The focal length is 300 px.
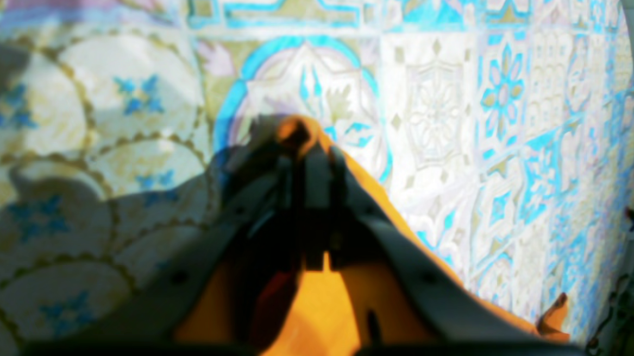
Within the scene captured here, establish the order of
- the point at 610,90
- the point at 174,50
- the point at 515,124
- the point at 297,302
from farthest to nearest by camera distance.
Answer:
the point at 610,90 → the point at 515,124 → the point at 297,302 → the point at 174,50

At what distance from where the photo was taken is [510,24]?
217 millimetres

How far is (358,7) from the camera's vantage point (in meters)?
0.133

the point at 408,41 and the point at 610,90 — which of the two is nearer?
the point at 408,41

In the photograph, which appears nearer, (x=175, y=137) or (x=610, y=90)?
(x=175, y=137)

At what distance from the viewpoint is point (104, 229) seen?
8.6cm

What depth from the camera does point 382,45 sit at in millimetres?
144

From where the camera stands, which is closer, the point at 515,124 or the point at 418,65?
the point at 418,65

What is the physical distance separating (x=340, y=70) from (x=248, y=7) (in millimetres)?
45

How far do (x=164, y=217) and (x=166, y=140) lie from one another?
0.025 metres

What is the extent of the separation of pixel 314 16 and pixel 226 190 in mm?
78

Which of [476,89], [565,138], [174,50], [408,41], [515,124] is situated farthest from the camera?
[565,138]

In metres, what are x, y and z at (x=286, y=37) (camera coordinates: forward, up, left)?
(0.114, 0.054, 0.012)

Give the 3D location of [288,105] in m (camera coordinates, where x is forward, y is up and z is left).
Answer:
(0.117, 0.029, 0.011)

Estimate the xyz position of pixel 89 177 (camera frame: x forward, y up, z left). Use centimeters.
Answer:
(8.3, 0.0, 6.5)

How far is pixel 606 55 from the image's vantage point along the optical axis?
14.97 inches

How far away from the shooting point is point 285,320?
4.78 inches

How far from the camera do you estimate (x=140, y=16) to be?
0.087m

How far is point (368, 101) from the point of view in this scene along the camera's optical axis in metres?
0.143

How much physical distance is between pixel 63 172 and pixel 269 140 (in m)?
0.063

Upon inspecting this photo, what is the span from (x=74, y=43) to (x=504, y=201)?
11.28 inches

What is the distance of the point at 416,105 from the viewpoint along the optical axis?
0.165m

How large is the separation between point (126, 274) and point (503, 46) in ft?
0.858
